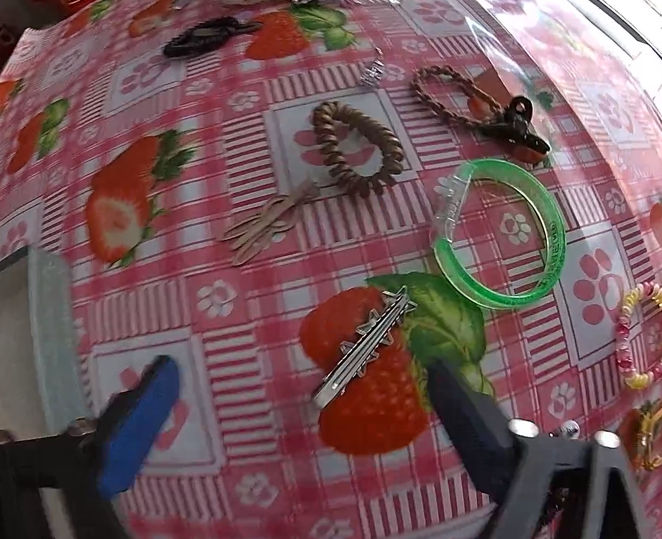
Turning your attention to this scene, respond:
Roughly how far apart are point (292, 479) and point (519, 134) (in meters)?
0.217

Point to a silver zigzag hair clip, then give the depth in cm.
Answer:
[369, 341], 14.1 cm

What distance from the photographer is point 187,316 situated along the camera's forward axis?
14.9cm

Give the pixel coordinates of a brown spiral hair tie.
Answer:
[355,148]

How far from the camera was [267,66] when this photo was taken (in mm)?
195

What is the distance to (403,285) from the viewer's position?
0.495 ft

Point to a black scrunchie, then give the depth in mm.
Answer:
(203, 38), 199 mm

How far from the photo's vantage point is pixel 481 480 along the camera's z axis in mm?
66

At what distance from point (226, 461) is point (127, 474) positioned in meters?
0.079

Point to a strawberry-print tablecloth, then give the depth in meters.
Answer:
(171, 319), 0.149 meters

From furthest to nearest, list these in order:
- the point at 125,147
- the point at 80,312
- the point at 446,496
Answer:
1. the point at 125,147
2. the point at 80,312
3. the point at 446,496

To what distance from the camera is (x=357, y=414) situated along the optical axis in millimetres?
136

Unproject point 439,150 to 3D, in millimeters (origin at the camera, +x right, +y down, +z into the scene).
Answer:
(62, -66, 171)

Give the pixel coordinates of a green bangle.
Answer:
(553, 228)

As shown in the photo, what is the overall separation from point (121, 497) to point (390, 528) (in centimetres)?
14.4

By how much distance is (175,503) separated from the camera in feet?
0.403

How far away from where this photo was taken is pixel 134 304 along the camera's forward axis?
0.498ft

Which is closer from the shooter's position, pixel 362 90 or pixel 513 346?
pixel 513 346

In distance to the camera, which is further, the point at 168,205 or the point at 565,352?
the point at 168,205

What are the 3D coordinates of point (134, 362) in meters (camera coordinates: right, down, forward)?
(-0.100, 0.049, 0.144)

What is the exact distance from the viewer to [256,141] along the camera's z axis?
17.6 centimetres

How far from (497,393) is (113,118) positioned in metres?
0.304

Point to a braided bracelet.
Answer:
(449, 100)
